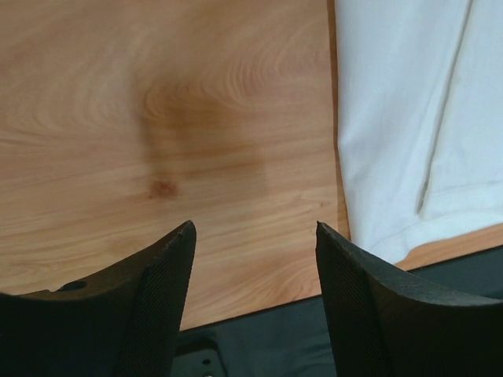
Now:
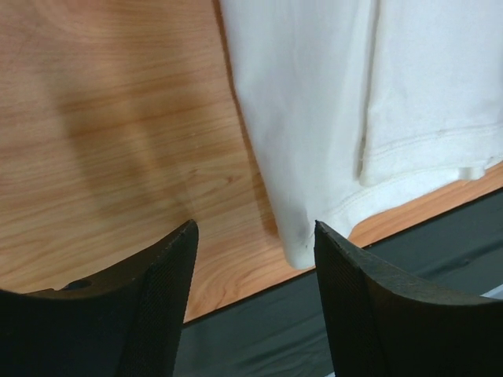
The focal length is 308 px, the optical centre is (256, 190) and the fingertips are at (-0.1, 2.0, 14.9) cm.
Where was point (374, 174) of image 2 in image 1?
[431, 211]
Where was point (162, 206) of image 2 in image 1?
[271, 219]
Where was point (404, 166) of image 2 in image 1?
[457, 206]
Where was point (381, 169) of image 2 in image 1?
[438, 207]
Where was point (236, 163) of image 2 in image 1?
[328, 193]
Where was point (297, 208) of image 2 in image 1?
[369, 231]
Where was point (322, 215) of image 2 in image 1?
[387, 238]
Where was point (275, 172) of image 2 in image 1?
[357, 202]
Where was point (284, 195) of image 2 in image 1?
[361, 220]
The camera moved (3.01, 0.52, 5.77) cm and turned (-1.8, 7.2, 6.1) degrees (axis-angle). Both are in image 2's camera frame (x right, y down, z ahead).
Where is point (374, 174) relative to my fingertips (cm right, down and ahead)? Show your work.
Same point in image 1: (431, 211)
Lens distortion: small
Corrected for the turn = (431, 211) rotated by (1.8, -7.2, -6.1) degrees = (384, 185)
Parallax in y = 185 - 174 = 11 px
Pixels from centre = 185 - 190 = -5 px
Depth = (focal length * move down - pixels from centre * move ahead) / parallax = (308 * 0.52 - (-5) * 5.77) / 11 = (160.16 - (-28.85)) / 11 = 189.01 / 11 = 17.2 cm
Right of the camera = (x - centre x) * depth / focal length = (374 - 256) * 17.2 / 308 = 6.6 cm
Down from the camera = (y - centre y) * depth / focal length = (174 - 190) * 17.2 / 308 = -0.9 cm
From the fingertips = (right, down, depth) - fingertips = (6.6, -0.9, 17.2) - (-0.1, 2.0, 14.9) = (6.7, -2.9, 2.3) cm
Between the fingers? no
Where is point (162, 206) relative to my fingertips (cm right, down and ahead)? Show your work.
Same point in image 1: (271, 219)
Lens distortion: small
Corrected for the turn = (271, 219) rotated by (1.8, -7.2, -6.1) degrees = (235, 210)
Parallax in x = 235 - 162 = 73 px
Pixels from centre = 235 - 256 = -21 px
Depth = (focal length * move right - pixels from centre * move ahead) / parallax = (308 * 3.01 - (-21) * 5.77) / 73 = (927.08 - (-121.17)) / 73 = 1048.25 / 73 = 14.4 cm
Right of the camera = (x - centre x) * depth / focal length = (162 - 256) * 14.4 / 308 = -4.4 cm
Down from the camera = (y - centre y) * depth / focal length = (206 - 190) * 14.4 / 308 = 0.7 cm
From the fingertips = (right, down, depth) - fingertips = (-4.4, 0.7, 14.4) - (-0.1, 2.0, 14.9) = (-4.3, -1.3, -0.5) cm
Between the fingers? maybe
